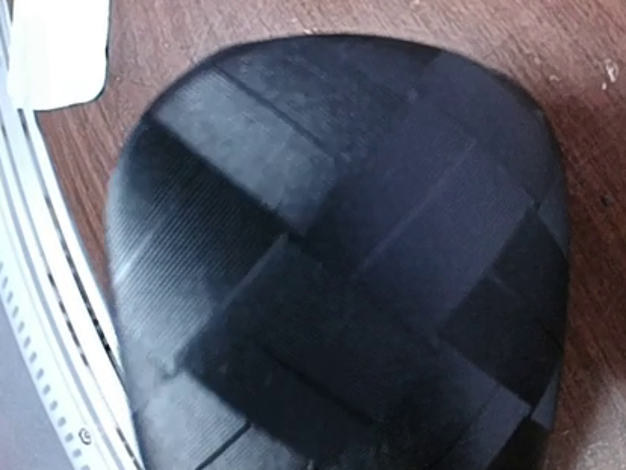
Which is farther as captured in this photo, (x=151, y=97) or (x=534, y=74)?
(x=151, y=97)

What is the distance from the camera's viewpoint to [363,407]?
0.061 m

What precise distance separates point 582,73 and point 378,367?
0.088m

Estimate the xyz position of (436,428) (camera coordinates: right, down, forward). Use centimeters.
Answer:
(1.6, 2.5, 6.2)

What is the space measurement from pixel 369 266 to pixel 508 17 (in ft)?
0.288

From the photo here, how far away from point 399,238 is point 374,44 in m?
0.027

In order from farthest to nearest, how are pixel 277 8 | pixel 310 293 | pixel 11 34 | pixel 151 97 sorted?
1. pixel 11 34
2. pixel 151 97
3. pixel 277 8
4. pixel 310 293

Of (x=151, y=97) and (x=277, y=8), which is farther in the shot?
(x=151, y=97)

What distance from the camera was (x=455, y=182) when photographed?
2.49 inches

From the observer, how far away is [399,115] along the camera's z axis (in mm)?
63

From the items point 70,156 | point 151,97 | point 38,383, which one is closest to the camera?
point 151,97

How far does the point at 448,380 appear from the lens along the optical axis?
6.2cm

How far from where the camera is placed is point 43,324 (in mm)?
277

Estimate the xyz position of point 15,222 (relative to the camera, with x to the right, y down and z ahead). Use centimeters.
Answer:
(-18.5, -0.8, 28.3)

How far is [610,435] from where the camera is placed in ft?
0.359

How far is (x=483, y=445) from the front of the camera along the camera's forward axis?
0.064 meters

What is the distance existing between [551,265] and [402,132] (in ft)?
0.094

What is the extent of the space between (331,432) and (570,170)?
0.281 feet

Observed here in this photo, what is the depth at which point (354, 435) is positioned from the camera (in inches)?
2.41

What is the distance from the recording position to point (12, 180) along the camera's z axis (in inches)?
11.07

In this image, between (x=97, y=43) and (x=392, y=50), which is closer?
(x=392, y=50)

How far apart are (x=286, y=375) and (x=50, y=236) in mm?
244

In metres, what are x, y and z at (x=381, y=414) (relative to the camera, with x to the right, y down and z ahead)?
(0.008, 0.023, 0.061)
